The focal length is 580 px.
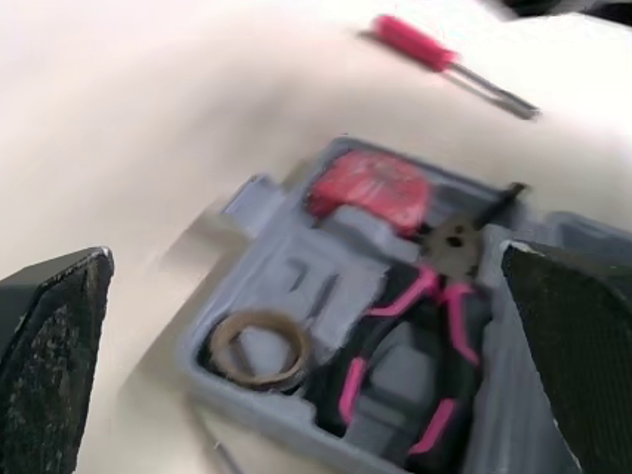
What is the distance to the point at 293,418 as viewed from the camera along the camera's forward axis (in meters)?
0.215

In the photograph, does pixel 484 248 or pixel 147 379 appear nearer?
pixel 147 379

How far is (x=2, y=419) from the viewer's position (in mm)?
59

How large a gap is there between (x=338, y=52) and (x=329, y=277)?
0.937 feet

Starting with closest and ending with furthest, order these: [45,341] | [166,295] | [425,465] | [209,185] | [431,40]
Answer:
1. [45,341]
2. [425,465]
3. [166,295]
4. [209,185]
5. [431,40]

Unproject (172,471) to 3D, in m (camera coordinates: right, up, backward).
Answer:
(-0.049, -0.080, -0.201)

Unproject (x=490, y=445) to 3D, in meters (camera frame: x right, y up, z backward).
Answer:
(0.060, -0.072, -0.214)

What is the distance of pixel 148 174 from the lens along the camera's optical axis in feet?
1.068

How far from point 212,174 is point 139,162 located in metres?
0.043

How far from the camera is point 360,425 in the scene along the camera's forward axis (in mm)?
221

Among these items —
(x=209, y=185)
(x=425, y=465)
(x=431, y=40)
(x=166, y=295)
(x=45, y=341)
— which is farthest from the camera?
(x=431, y=40)

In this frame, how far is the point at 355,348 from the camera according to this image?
243 mm

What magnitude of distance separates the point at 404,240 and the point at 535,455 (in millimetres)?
120

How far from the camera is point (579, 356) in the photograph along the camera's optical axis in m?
0.085

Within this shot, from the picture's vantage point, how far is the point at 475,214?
1.087ft

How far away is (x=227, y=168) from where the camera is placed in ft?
1.116

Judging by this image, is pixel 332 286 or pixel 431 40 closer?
pixel 332 286

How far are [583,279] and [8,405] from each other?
0.241 ft

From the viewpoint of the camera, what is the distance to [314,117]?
40.4 cm

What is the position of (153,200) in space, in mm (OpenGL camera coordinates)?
(-87, 20, -307)

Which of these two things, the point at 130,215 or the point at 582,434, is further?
the point at 130,215

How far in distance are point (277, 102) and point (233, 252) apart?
165mm

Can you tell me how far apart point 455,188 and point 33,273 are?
29.8 centimetres
